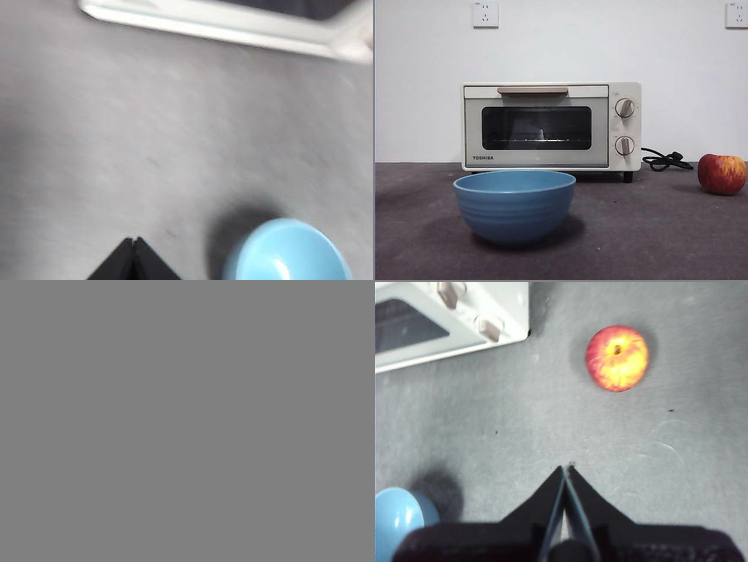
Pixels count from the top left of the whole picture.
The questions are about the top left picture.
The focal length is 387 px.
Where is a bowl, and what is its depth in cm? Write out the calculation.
Location: (289, 277)
Edges: (223, 271), (350, 272)
Span in pixels = √((350 - 223)² + (272 - 271)²) = 127 px
Real span ≈ 11.6 cm
Distance = focal length × real span / span in pixels = 387 × 11.6 / 127 = 35.3 cm
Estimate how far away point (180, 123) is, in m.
0.399
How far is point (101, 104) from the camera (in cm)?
37.3
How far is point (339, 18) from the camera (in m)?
0.415
